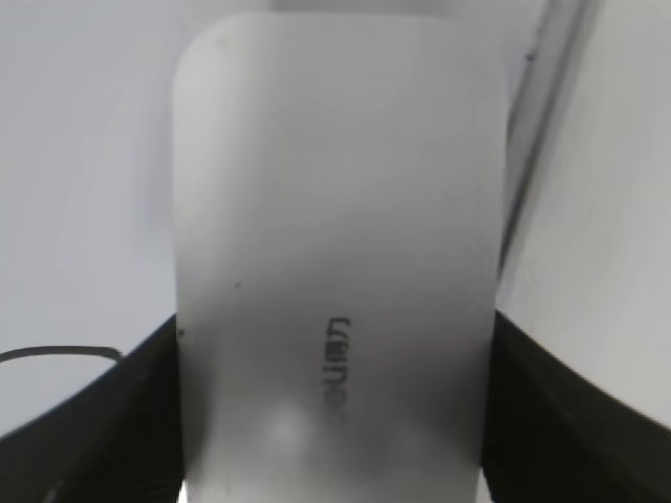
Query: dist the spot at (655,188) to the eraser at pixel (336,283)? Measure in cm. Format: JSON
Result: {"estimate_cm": 17.5}
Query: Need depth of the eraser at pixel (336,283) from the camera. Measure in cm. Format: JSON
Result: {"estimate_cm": 9.8}
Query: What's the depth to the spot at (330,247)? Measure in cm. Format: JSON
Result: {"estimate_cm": 9.8}
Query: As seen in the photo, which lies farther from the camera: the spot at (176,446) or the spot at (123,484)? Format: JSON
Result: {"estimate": "spot at (176,446)"}
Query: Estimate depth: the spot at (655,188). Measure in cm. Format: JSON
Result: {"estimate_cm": 21.2}
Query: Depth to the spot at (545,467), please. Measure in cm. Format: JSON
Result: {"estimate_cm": 7.8}
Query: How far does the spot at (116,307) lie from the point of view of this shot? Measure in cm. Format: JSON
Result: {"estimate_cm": 19.8}
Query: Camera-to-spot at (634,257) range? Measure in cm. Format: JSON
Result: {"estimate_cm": 21.5}
